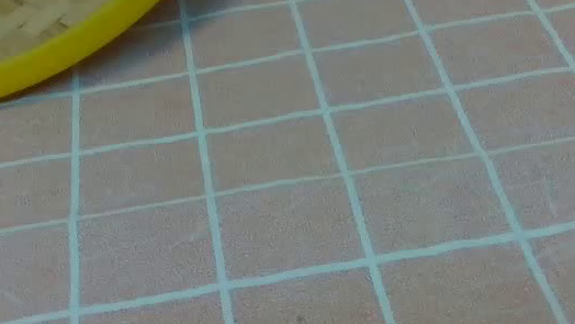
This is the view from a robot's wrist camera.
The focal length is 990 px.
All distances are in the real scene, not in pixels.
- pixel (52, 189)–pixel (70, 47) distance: 6.5 centimeters.
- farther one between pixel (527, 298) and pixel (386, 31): Pixel (386, 31).
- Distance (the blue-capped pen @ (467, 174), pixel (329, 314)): Not in this picture.
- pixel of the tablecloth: (418, 197)
